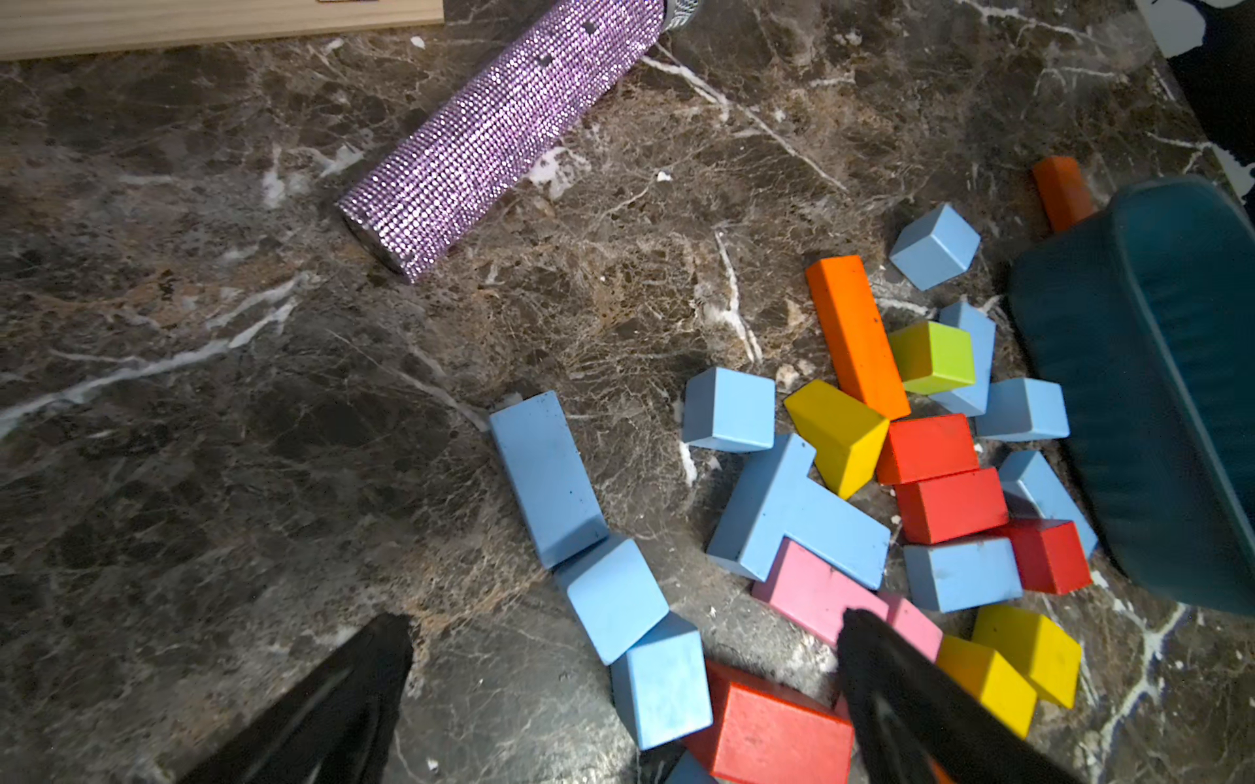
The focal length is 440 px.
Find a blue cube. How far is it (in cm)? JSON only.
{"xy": [935, 249], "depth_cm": 25.6}
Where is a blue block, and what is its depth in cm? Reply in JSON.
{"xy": [659, 690], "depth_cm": 15.4}
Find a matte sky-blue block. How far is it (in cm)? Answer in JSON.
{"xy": [564, 518], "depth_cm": 17.2}
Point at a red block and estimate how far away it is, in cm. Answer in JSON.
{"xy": [956, 504], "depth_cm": 23.1}
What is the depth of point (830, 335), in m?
0.244
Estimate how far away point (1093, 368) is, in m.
0.261
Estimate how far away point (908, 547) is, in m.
0.230
